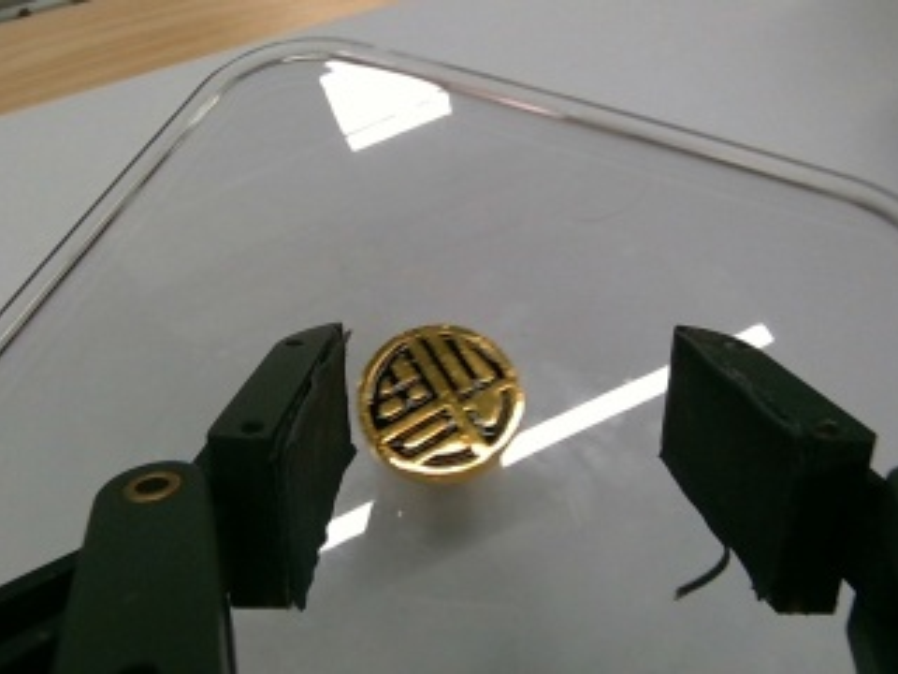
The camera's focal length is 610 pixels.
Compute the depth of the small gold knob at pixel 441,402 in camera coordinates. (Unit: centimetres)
Roughly 12.4 centimetres.
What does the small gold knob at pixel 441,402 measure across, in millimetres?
33 millimetres or so.
